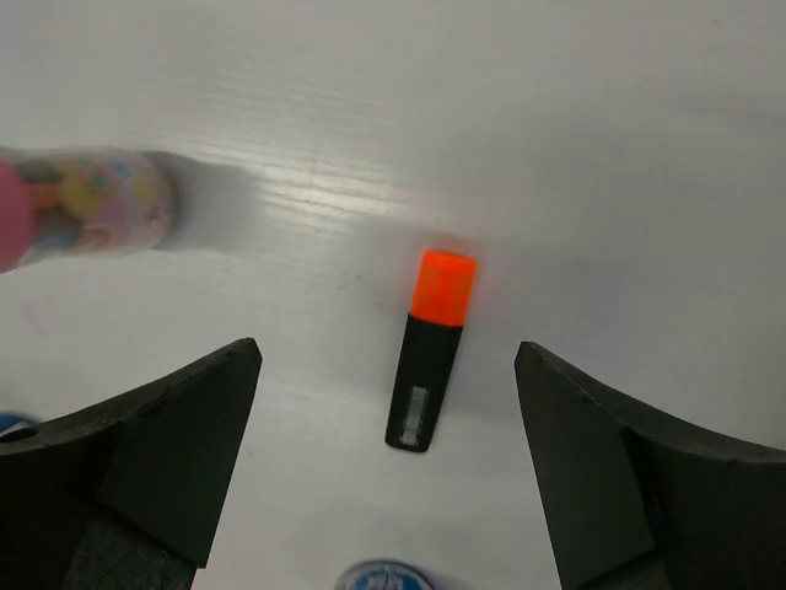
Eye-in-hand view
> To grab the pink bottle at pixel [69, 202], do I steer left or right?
left
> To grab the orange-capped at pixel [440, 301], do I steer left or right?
right
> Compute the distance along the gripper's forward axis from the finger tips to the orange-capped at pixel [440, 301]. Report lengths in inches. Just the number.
2.5
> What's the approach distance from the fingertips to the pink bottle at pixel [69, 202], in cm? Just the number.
4.9
